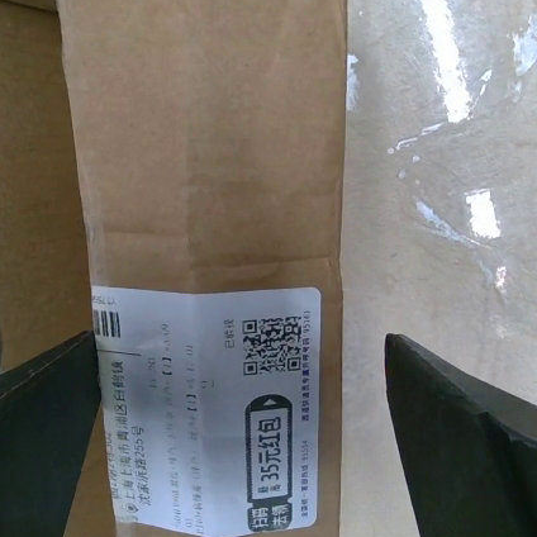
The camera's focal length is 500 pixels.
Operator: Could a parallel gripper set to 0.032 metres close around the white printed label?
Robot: no
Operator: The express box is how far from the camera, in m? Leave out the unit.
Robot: 0.119
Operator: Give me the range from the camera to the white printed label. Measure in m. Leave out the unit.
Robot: 0.133
